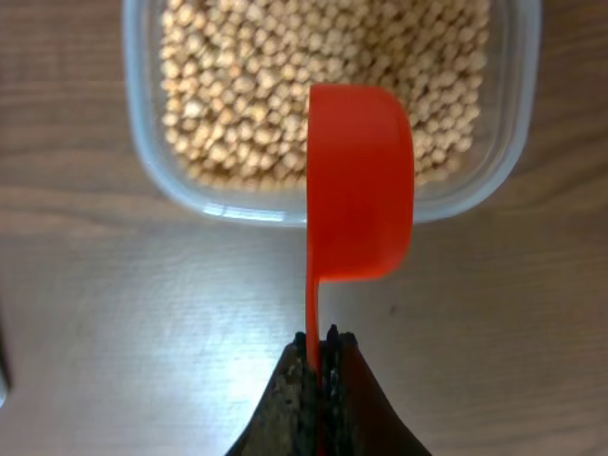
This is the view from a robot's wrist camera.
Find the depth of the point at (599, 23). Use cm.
Somewhere near 22.1 centimeters.
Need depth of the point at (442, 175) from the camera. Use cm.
I'd estimate 18.8 centimeters.
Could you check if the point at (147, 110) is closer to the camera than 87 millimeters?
nope
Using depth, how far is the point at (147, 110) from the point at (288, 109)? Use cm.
Approximately 5.9 centimeters.
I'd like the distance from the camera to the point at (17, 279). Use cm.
The camera is 25.8 centimeters from the point at (17, 279).
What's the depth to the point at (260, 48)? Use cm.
Depth: 18.0 centimeters.
